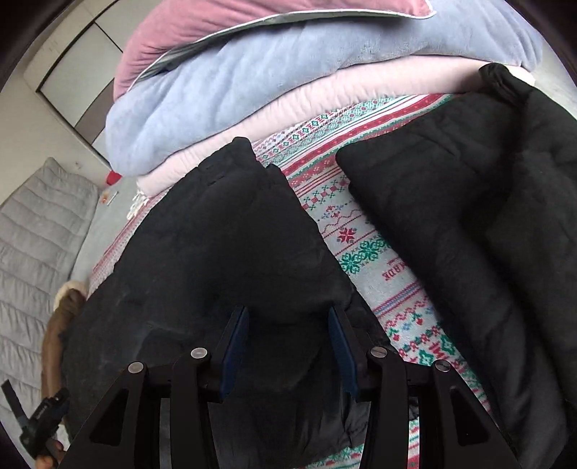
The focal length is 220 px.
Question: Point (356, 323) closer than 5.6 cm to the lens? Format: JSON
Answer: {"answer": false}

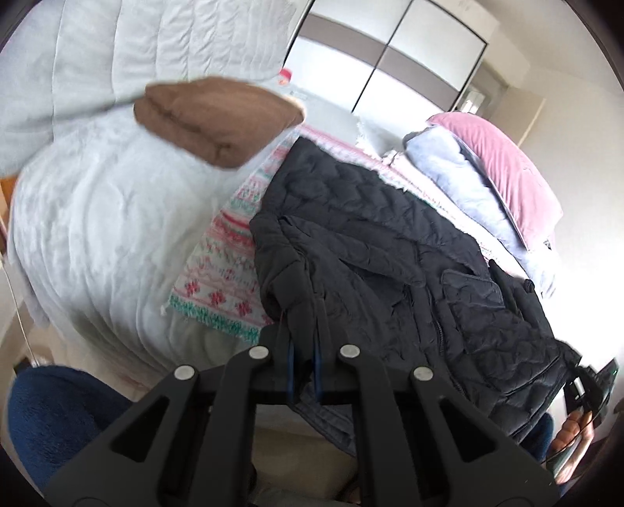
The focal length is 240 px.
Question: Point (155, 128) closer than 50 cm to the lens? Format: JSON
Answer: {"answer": true}

